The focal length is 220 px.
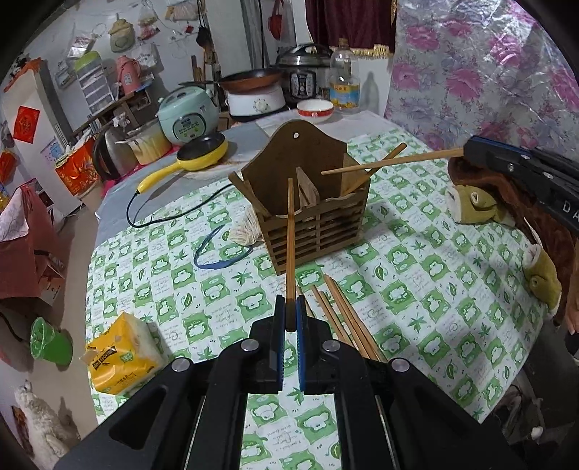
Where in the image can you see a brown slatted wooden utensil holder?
(318, 231)

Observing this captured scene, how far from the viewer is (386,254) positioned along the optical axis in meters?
0.333

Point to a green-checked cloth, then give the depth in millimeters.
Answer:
(416,289), 293 millimeters

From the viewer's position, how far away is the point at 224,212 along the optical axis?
420mm

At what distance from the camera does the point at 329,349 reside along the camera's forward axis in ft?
0.233

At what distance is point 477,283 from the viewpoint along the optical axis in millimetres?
277

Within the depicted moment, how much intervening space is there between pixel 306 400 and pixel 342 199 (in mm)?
253

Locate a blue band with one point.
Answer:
(218, 264)

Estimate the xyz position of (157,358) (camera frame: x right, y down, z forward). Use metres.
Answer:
(-0.190, 0.159, 0.246)

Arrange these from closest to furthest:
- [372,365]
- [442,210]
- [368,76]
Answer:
[372,365], [442,210], [368,76]

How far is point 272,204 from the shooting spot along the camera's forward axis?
29.6 centimetres

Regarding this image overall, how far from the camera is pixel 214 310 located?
30.6cm

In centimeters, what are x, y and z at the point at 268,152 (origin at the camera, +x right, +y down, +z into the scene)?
(-2.6, -10.9, 24.2)

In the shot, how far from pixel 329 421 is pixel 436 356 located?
0.168 m

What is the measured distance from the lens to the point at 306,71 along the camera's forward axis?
0.644 m

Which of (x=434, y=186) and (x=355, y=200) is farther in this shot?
(x=434, y=186)

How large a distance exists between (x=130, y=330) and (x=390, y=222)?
453 mm

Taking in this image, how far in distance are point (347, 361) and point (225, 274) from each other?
300 mm

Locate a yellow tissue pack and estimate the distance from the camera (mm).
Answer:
(119, 354), 202 mm

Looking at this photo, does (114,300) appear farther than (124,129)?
No

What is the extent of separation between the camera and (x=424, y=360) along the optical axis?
0.759ft

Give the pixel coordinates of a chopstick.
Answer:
(290, 246)
